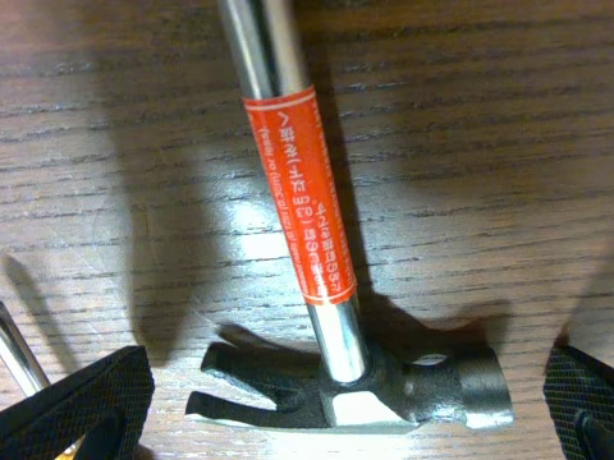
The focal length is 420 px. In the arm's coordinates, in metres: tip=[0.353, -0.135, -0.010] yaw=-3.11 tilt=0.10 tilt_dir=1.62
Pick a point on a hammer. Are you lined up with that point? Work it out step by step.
Hammer: at (367, 394)
Spot straight below the gripper: (344, 380)
Offset right in the picture ≈ 0.005 m
Offset up in the picture ≈ 0.010 m, after correcting for the viewing angle (in raw pixels, the point is below the landing spot)
Picture right, in the arm's axes = (cos(yaw), sin(yaw)) = (cos(-3.11), sin(-3.11)) = (-1.000, -0.032)
Picture up, in the arm's axes = (-sin(yaw), cos(yaw)) = (0.032, -1.000)
Move = offset right × picture right + offset up × picture up = 0.005 × (-1.000, -0.032) + 0.010 × (0.032, -1.000) = (-0.005, -0.010) m
Goal = tip + move = (0.353, -0.135) + (-0.005, -0.010) = (0.348, -0.145) m
Length of the move = √((-0.005)² + (-0.010)²) = 0.011 m
Lined up (within 0.02 m)? 0.011 < 0.02, so yes
